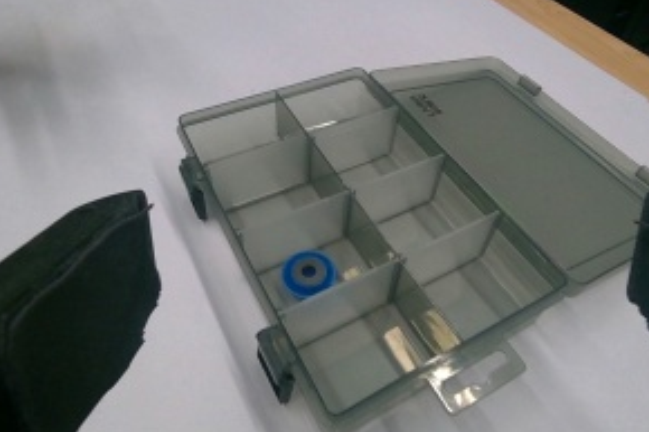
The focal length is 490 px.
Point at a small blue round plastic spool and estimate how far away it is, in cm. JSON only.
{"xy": [309, 271], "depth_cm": 26.2}
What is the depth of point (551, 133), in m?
0.357
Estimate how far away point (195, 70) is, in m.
0.391
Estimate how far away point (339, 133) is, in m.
0.296
